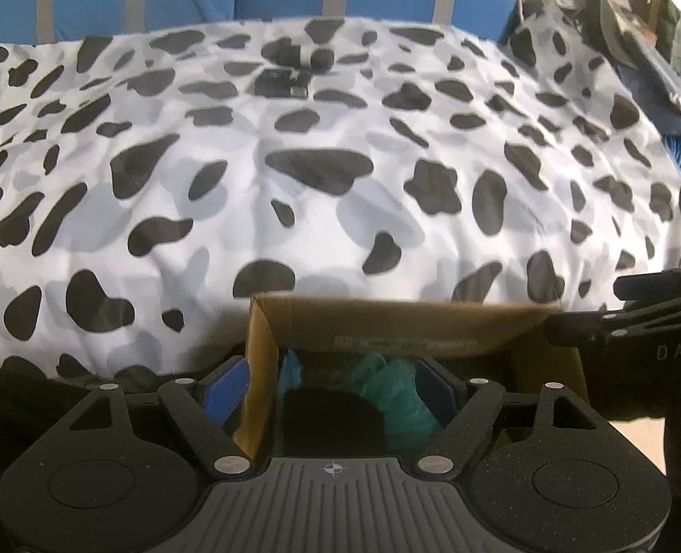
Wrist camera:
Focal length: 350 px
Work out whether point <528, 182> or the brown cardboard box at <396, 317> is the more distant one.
Point <528, 182>, by depth.
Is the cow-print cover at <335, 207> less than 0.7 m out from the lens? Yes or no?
Yes.
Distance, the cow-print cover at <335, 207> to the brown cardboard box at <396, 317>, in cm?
Just about 11.5 cm.
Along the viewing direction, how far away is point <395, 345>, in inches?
It's about 11.4 in away.
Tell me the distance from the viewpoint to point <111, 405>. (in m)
I'd say 0.072 m.
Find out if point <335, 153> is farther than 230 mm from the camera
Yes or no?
Yes.
